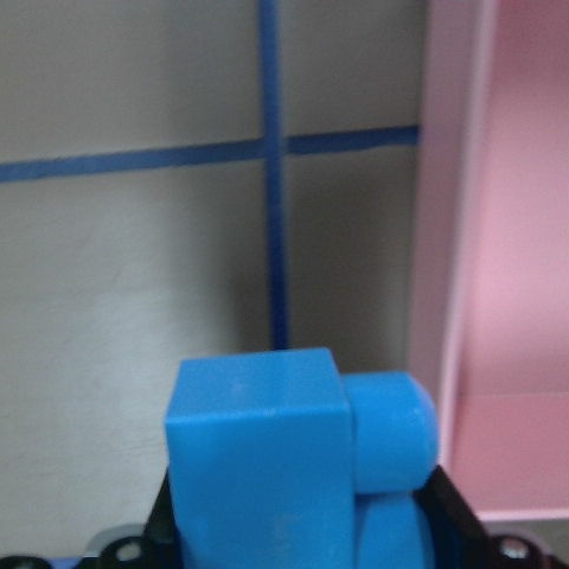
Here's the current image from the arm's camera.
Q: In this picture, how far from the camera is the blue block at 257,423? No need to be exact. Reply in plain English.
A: The range from the camera to the blue block at 257,423 is 11cm.
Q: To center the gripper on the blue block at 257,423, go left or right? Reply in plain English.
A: In the photo, the blue block at 257,423 is found to the left of the gripper.
